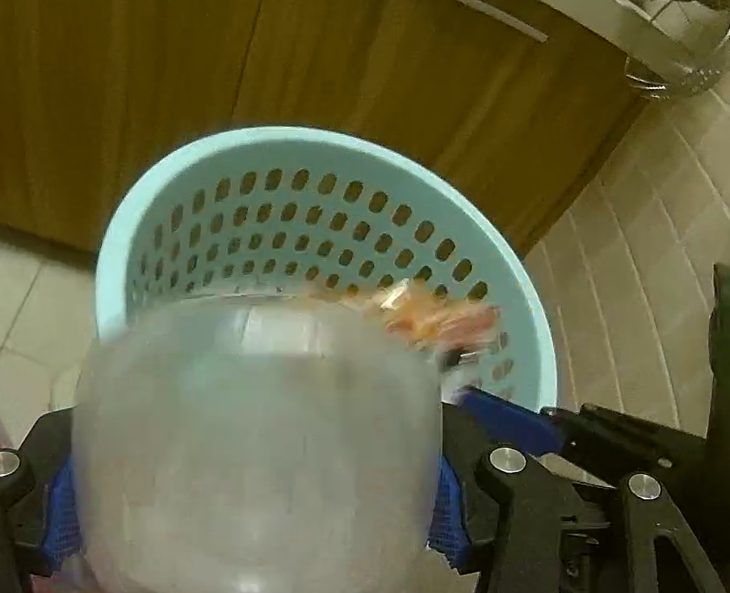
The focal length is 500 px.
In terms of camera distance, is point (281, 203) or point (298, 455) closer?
point (298, 455)

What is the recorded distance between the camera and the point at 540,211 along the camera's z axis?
0.727 meters

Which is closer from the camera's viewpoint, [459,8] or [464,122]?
[459,8]

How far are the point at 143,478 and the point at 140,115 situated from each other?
0.631 m

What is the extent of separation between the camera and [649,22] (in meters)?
0.448

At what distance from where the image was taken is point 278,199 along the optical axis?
35.0 cm

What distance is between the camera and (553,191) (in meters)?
0.693

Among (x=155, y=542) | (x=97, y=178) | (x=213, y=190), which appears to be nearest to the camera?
(x=155, y=542)

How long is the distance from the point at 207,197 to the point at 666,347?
19.73 inches

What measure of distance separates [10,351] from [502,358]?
33.98 inches

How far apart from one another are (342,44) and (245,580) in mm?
552

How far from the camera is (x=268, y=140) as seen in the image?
1.003 feet

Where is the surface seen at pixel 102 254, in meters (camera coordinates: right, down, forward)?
(-0.122, -0.018, 0.209)

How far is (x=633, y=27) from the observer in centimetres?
45.8

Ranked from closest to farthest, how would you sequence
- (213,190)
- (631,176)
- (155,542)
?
(155,542)
(213,190)
(631,176)

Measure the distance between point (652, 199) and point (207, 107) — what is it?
0.586m

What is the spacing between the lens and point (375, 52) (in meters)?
0.522

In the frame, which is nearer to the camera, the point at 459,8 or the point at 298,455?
the point at 298,455

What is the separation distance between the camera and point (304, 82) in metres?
0.553

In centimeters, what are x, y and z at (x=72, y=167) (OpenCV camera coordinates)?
(-44.8, -19.5, 65.3)

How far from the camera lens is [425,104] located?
581 millimetres

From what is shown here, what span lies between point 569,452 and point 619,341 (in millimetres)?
436

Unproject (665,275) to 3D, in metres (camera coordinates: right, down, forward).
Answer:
(0.360, -0.013, 0.510)
